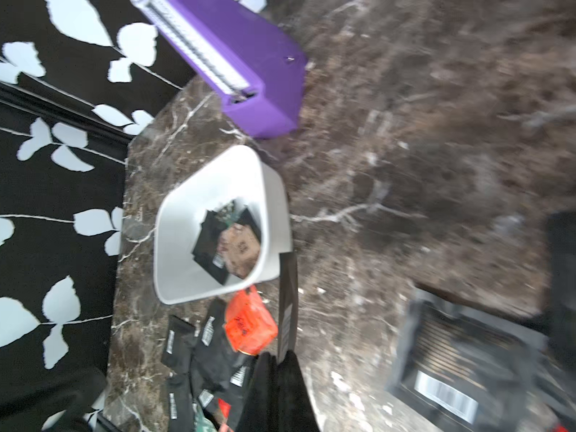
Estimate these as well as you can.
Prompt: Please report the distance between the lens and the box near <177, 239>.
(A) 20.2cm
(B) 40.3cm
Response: (B) 40.3cm

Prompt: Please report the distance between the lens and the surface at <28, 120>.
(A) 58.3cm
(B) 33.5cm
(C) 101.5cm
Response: (A) 58.3cm

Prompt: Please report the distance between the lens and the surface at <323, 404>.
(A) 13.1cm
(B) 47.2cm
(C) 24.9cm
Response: (C) 24.9cm

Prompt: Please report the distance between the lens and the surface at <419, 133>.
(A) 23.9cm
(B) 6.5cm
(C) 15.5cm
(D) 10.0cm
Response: (A) 23.9cm

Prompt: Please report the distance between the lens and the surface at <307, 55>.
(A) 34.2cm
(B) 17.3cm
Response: (A) 34.2cm

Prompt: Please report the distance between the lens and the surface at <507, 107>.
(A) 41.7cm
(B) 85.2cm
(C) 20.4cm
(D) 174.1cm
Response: (C) 20.4cm

